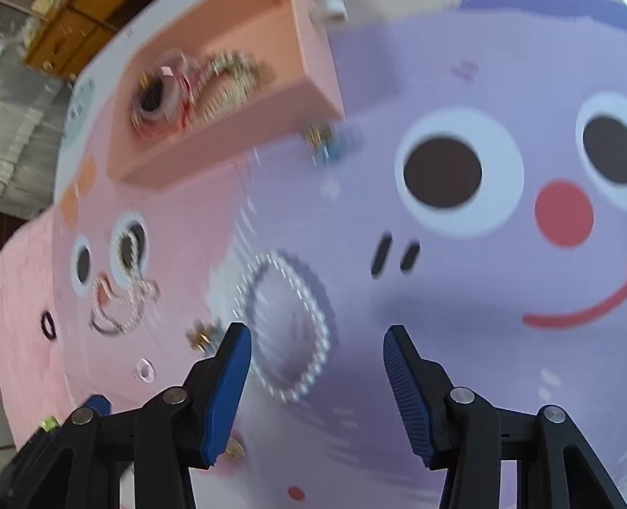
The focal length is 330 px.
[INFO] depth reading for the point at 470,319: 5.5 in
[INFO] straight-line distance the point at 364,111 to the point at 524,285: 4.9 in
[INFO] range to the point at 364,111: 6.7 in
[INFO] farther target (the point at 415,51, the point at 219,148): the point at 219,148
[INFO] camera range to the point at 493,415: 2.5 in
